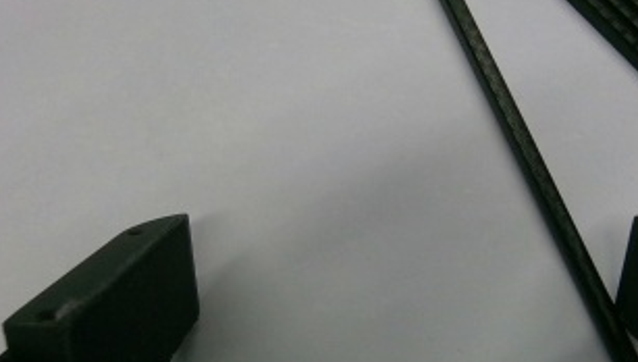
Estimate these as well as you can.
Which would the camera see as farther away: the spot at pixel (x=129, y=21) or the spot at pixel (x=404, y=132)? Reply in plain English.
Depth comparison of the spot at pixel (x=129, y=21) and the spot at pixel (x=404, y=132): the farther is the spot at pixel (x=129, y=21).
Camera distance of the spot at pixel (x=636, y=275)? Measure in metres. Reply in plain English.
In camera coordinates, the spot at pixel (x=636, y=275) has a depth of 0.080 m.
Checking: how far is the spot at pixel (x=609, y=194) from my camera right now? Measure in metres. Reply in plain English.
The distance between the lens and the spot at pixel (x=609, y=194) is 0.105 m.
